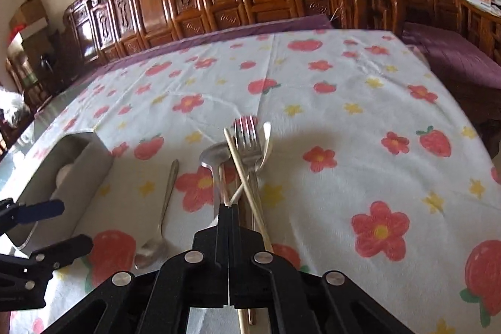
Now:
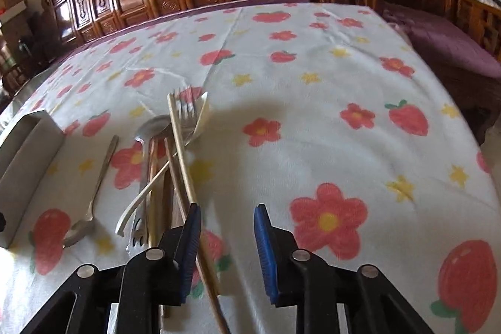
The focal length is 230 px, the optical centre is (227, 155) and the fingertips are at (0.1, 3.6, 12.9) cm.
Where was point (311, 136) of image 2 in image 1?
[361, 162]
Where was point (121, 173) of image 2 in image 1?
[189, 196]
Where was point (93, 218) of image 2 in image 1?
[163, 239]
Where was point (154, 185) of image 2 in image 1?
[230, 208]
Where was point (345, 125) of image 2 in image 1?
[386, 152]
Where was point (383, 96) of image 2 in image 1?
[414, 124]
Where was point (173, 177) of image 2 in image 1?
[249, 201]
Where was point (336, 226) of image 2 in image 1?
[388, 235]
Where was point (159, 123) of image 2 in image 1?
[224, 150]
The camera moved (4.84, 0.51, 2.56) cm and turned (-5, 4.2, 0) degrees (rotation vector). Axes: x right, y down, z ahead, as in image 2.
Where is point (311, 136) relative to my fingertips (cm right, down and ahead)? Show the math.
In image 1: (361, 162)
Lens distortion: too large to triangulate
Depth by eye: about 18.9 cm
Right of the camera: about 7.3 cm
Down from the camera: about -1.6 cm
Offset = (right, down, depth) - fingertips = (7.3, -1.6, 18.9) - (0.1, 3.6, 12.9) = (7.2, -5.2, 6.0) cm
Between the fingers? no
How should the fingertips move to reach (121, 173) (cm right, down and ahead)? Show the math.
In image 1: (189, 196)
Lens distortion: too large to triangulate
Depth by eye: about 21.1 cm
Right of the camera: about -10.6 cm
Down from the camera: about 1.8 cm
Offset = (right, down, depth) - fingertips = (-10.6, 1.8, 21.1) - (0.1, 3.6, 12.9) = (-10.7, -1.8, 8.2) cm
Between the fingers? no
